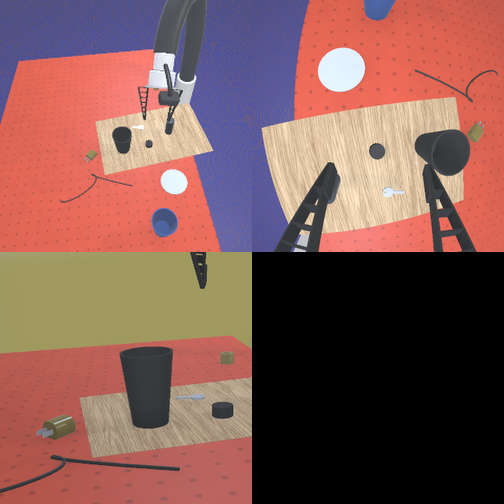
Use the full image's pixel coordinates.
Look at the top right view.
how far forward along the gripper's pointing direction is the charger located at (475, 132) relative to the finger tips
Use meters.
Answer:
0.168 m
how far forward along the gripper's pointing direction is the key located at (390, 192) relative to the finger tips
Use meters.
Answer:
0.077 m
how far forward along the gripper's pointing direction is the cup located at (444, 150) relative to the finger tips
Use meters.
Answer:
0.121 m
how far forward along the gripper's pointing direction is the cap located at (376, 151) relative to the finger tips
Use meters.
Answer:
0.118 m
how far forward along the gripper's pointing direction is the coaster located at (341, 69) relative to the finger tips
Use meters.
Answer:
0.213 m
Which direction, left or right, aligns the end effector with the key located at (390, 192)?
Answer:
Right
